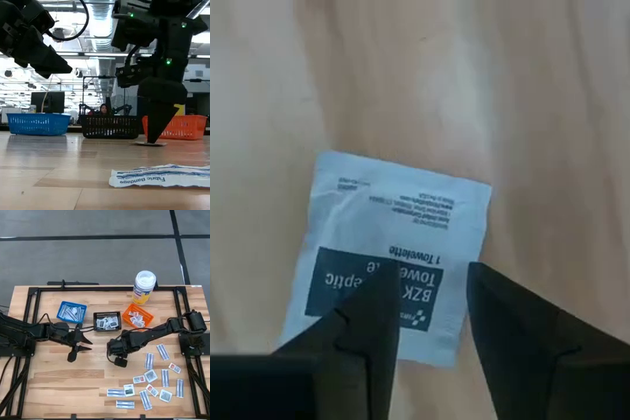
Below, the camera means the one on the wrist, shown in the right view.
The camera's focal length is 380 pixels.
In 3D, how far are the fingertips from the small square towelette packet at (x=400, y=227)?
1.9 centimetres
